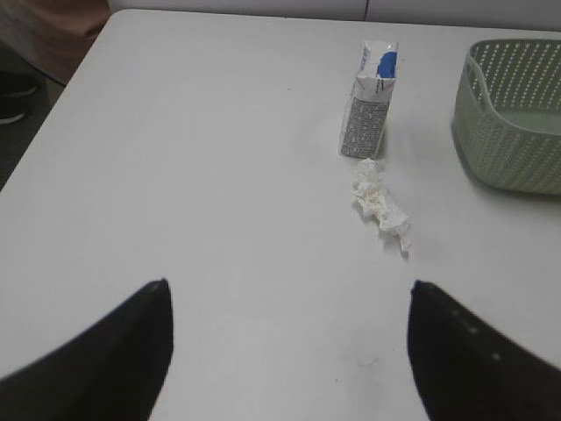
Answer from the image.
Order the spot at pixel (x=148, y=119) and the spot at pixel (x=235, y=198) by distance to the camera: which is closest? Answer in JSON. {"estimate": "spot at pixel (x=235, y=198)"}
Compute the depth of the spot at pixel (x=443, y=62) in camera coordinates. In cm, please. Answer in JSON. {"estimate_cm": 59.6}
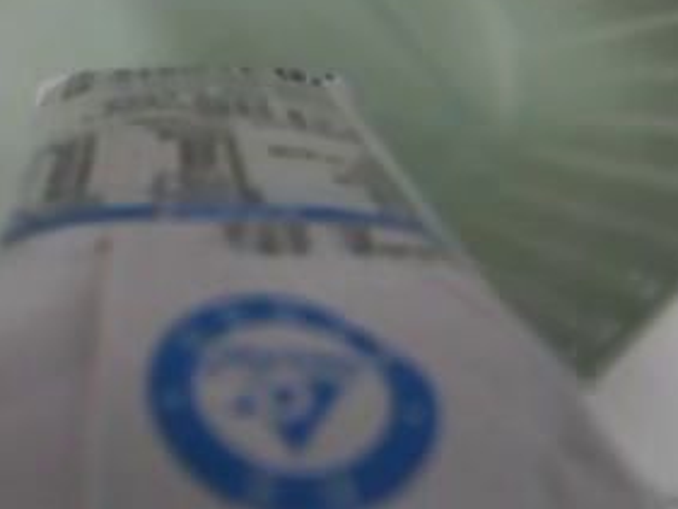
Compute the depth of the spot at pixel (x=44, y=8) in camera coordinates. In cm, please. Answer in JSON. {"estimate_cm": 27.6}
